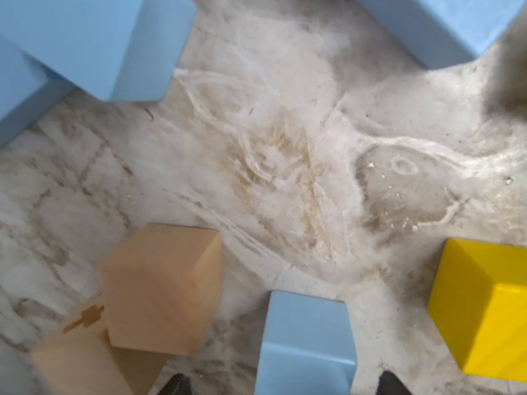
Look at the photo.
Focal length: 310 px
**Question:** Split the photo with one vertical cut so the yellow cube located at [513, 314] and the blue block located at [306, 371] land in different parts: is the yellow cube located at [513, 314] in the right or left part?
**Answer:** Right.

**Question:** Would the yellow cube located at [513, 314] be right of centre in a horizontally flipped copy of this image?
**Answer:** No.

